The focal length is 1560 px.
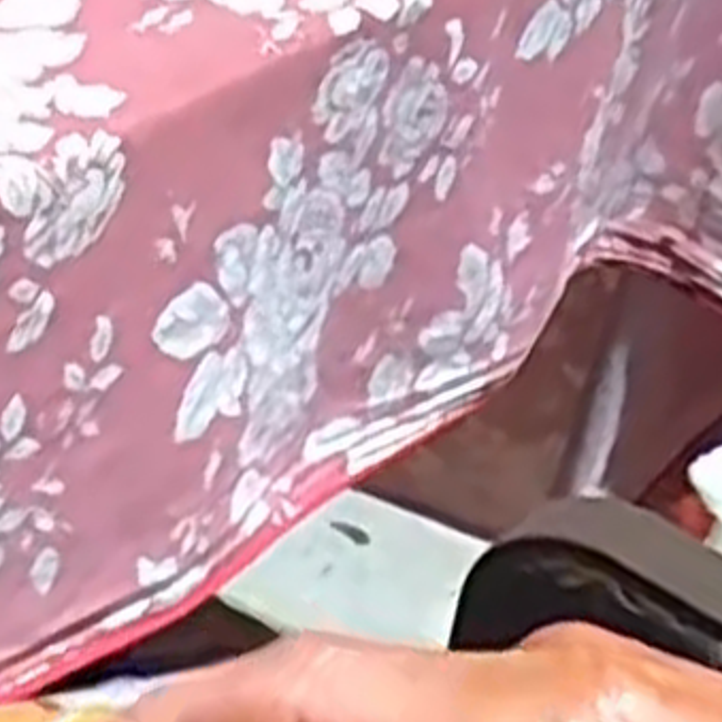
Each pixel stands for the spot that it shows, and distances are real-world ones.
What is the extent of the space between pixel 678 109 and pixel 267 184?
357 millimetres

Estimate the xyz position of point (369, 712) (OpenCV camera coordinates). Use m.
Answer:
(0.001, 0.055, 0.252)

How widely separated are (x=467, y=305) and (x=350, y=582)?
0.778m

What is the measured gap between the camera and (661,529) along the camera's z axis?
541 millimetres

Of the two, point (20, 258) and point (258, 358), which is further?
point (258, 358)

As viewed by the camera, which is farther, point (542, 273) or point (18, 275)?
point (542, 273)

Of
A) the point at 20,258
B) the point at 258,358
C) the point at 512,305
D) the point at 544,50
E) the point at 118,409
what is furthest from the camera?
the point at 512,305

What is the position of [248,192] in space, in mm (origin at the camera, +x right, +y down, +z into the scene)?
(-38, -57, 531)

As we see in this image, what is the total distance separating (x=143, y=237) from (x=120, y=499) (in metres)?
0.101

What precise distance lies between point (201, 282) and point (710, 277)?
42.2cm

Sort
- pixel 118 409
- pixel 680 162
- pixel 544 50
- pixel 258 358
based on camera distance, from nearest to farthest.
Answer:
pixel 118 409 < pixel 258 358 < pixel 544 50 < pixel 680 162

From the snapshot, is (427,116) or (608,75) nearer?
(427,116)

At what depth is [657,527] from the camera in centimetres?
54.2

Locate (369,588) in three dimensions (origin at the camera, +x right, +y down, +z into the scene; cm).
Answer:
(0.8, 20.3, 142.7)

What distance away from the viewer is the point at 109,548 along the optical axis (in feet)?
1.819

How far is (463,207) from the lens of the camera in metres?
0.644

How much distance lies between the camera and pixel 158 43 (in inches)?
20.09

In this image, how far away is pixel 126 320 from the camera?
50.1cm

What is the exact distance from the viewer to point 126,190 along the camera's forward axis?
47.8 cm

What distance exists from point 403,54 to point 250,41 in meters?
0.074

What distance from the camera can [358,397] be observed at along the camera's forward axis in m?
0.663

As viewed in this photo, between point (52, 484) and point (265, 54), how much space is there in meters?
0.157

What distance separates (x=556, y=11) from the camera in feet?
2.100
